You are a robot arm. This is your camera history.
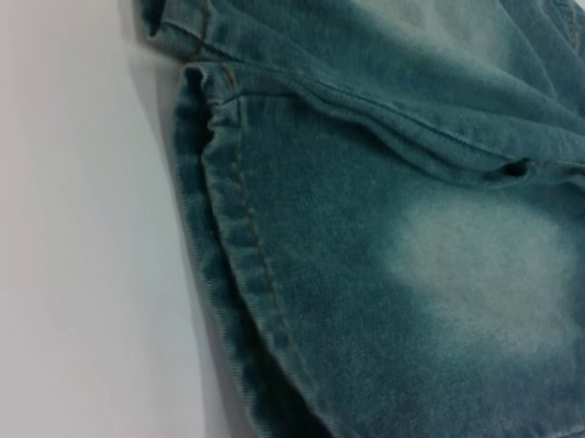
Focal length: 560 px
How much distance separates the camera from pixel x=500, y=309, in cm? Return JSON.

{"result_cm": 29.2}

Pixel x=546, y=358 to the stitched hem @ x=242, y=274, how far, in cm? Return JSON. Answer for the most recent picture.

{"result_cm": 19.7}

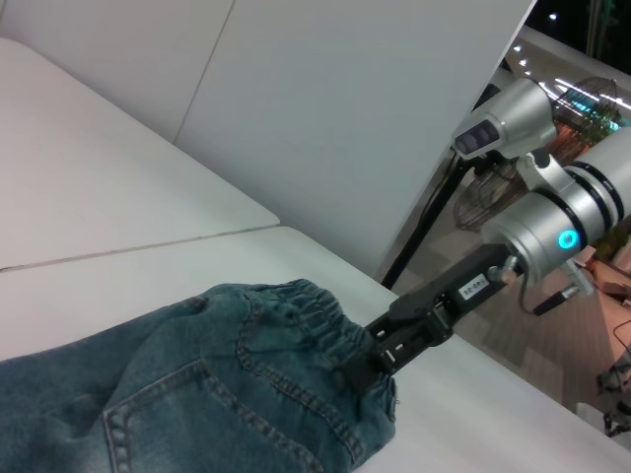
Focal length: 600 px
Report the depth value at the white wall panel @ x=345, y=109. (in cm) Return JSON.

{"result_cm": 82.8}

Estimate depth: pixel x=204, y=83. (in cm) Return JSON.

{"result_cm": 90.8}

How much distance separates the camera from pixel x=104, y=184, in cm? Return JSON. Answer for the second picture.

{"result_cm": 65.8}

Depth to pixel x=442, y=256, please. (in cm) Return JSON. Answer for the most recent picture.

{"result_cm": 405.4}

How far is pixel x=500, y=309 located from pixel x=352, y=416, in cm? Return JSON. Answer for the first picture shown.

{"result_cm": 12.7}

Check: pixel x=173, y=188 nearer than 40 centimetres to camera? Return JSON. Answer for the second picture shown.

{"result": false}

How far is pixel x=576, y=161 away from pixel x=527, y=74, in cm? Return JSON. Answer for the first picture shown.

{"result_cm": 7.0}

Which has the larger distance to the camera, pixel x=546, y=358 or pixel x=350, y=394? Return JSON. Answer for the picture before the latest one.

{"result": "pixel x=546, y=358"}

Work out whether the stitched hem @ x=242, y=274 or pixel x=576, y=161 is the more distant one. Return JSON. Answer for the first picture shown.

{"result": "pixel x=576, y=161"}

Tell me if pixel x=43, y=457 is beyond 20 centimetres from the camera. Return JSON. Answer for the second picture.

{"result": true}

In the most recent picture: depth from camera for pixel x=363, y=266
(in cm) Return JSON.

{"result_cm": 84.7}

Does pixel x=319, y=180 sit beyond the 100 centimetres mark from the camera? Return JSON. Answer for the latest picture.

{"result": false}

